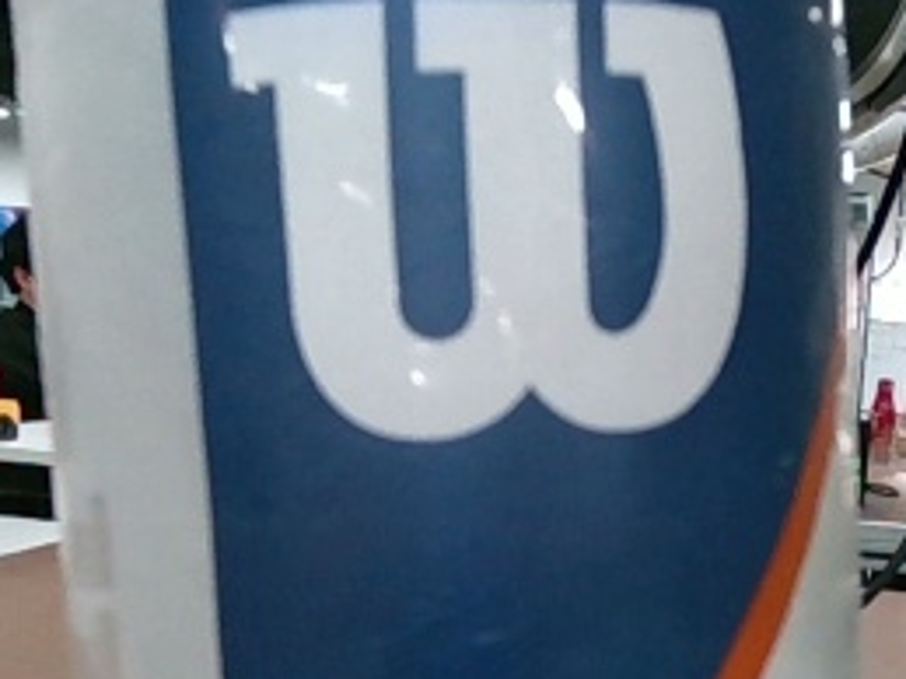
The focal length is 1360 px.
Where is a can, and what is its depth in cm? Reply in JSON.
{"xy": [487, 530], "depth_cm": 8.9}
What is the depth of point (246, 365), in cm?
8.9
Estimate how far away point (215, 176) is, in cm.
8.8
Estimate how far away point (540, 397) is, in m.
0.09
